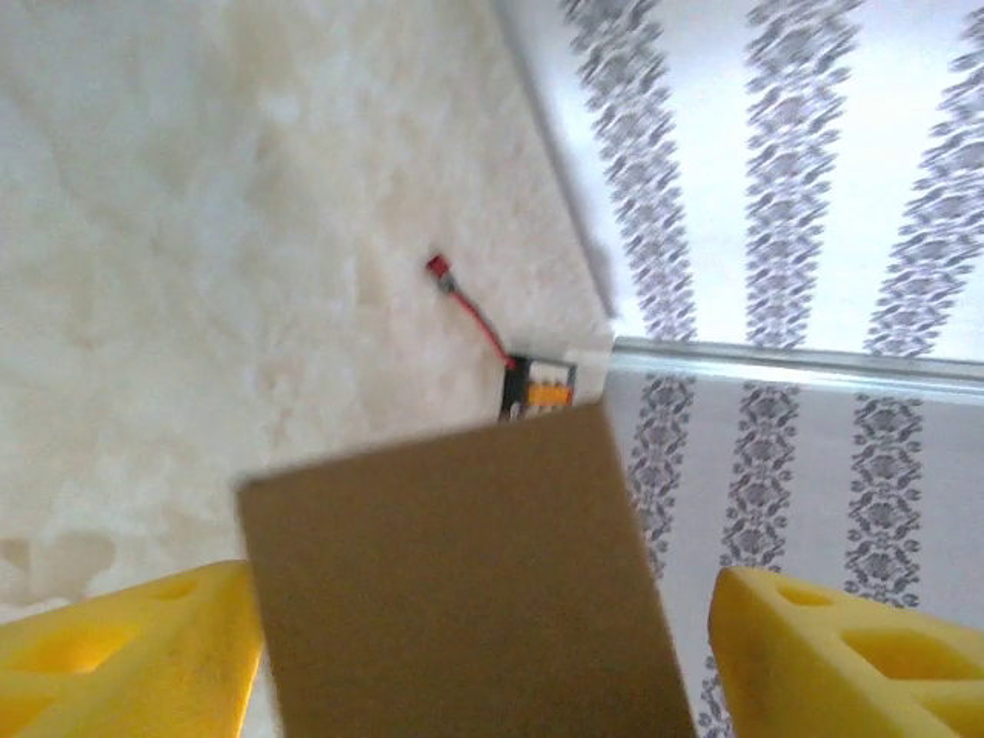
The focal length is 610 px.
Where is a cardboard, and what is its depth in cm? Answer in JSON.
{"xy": [455, 583], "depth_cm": 7.6}
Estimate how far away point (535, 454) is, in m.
0.080
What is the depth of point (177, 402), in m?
0.239
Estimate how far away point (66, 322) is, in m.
0.199
